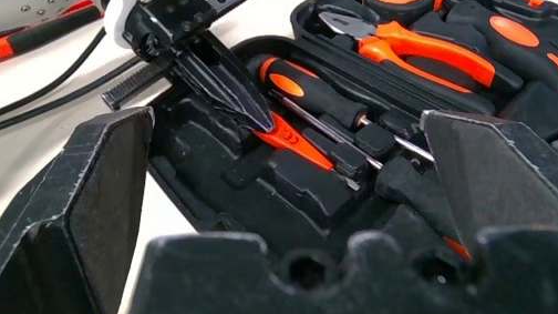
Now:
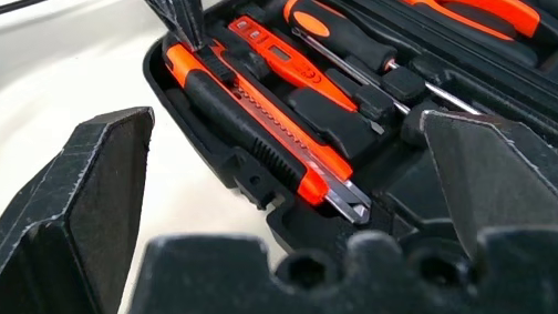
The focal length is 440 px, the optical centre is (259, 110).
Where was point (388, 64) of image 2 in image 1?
[360, 121]
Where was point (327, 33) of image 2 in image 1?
[301, 93]
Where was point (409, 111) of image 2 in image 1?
[381, 166]
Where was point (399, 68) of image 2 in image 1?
[370, 124]
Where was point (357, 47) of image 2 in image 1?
[330, 105]
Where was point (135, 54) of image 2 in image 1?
hidden
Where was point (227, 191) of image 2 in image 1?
hidden
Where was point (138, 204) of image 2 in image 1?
on the gripper
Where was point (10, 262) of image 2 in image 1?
on the gripper
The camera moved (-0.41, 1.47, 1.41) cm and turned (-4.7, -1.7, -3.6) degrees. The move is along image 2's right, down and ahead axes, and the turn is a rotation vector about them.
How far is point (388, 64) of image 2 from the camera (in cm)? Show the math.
Same point in image 1: (360, 121)
Lens distortion: small
Without the rotation = (360, 121) rotated by (4.7, 1.7, 3.6) degrees = (374, 92)
Disparity in y = 92 - 64 = 28 px
Pixels from centre = 92 - 110 = -18 px
Depth = (focal length * move down - pixels from centre * move ahead) / disparity = (440 * 1.47 - (-18) * 1.41) / 28 = (646.8 - (-25.38)) / 28 = 672.18 / 28 = 24.0 cm
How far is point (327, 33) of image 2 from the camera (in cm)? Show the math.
Same point in image 1: (301, 93)
Lens distortion: small
Without the rotation = (301, 93) rotated by (4.7, 1.7, 3.6) degrees = (317, 60)
Disparity in y = 60 - 33 = 27 px
Pixels from centre = 60 - 110 = -50 px
Depth = (focal length * move down - pixels from centre * move ahead) / disparity = (440 * 1.47 - (-50) * 1.41) / 27 = (646.8 - (-70.5)) / 27 = 717.3 / 27 = 26.6 cm
